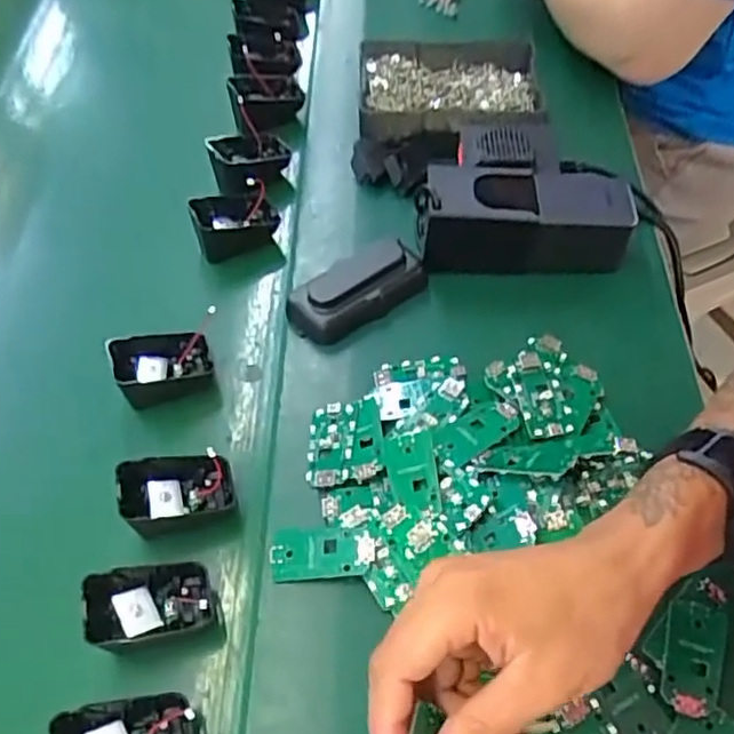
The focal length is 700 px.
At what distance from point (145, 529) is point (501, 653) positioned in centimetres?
25.3

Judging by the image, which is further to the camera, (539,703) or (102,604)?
(102,604)

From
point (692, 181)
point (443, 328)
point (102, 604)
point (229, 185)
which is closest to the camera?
point (102, 604)

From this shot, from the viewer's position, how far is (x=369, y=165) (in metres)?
0.637

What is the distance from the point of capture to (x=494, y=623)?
0.259 metres

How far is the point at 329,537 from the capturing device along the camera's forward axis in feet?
1.371

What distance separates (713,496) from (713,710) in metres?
0.131

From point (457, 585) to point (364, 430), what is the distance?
0.210 metres

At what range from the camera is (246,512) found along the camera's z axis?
0.445 meters

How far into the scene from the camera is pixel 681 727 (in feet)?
1.145

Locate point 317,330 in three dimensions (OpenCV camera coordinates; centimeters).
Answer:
(-3.6, -2.2, 52.0)

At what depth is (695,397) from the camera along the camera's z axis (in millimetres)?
532

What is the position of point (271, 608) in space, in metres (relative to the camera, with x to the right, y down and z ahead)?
(-0.057, 0.146, 0.404)

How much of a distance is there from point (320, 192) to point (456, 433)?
288 mm

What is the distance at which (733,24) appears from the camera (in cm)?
72.1

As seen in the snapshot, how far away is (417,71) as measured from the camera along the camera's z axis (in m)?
0.706

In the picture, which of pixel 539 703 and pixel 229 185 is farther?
pixel 229 185

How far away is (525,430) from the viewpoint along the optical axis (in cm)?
45.2

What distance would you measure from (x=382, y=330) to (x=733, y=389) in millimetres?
243

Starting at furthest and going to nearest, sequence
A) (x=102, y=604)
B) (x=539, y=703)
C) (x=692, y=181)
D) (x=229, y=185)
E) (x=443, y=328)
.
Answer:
(x=692, y=181), (x=229, y=185), (x=443, y=328), (x=102, y=604), (x=539, y=703)

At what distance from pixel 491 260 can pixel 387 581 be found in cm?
27.9

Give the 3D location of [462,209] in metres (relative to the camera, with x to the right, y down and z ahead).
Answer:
(0.070, -0.110, 0.533)

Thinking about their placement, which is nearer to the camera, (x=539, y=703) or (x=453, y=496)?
(x=539, y=703)
